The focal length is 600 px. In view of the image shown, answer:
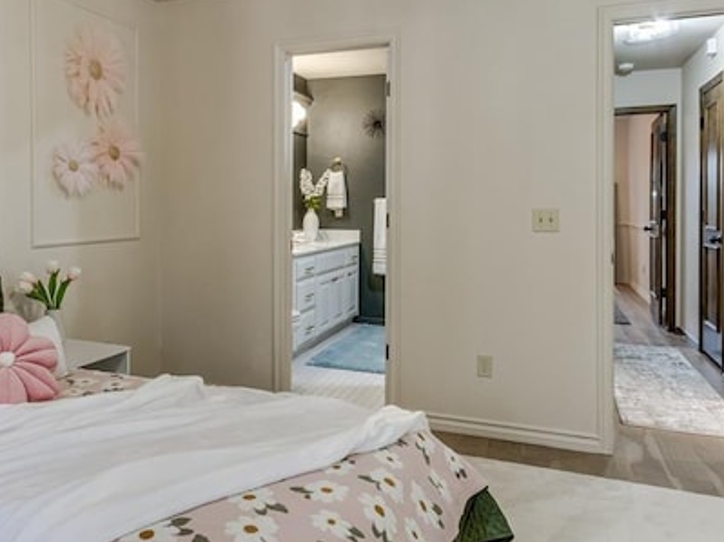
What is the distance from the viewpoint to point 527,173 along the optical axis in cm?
314

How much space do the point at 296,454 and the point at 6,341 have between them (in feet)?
3.49

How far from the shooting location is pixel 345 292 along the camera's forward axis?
581 cm

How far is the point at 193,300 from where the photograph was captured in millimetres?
3771

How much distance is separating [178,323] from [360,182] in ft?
9.21

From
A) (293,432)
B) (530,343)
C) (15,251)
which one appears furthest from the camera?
(530,343)

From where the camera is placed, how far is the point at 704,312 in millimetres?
5188

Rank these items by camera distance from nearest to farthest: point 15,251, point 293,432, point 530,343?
point 293,432, point 15,251, point 530,343

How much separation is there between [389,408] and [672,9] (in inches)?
91.5

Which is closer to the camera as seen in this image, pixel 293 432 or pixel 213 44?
pixel 293 432

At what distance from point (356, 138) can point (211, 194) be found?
2654 mm

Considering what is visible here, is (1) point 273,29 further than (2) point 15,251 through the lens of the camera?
Yes

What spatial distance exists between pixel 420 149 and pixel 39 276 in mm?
2084

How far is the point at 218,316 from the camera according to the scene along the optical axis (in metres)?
3.73

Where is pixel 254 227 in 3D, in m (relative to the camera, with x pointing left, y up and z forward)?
(0.66, 0.27, 3.61)

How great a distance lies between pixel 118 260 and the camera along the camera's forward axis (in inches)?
135

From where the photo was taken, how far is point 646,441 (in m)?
3.35

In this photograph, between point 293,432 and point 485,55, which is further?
point 485,55

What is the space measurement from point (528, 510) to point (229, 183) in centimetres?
234

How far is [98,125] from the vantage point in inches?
124

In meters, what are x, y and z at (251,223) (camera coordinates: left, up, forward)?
(0.68, 0.29, 3.61)

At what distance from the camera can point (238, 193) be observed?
3.62 metres

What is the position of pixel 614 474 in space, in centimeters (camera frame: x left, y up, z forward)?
(-111, -90, 294)
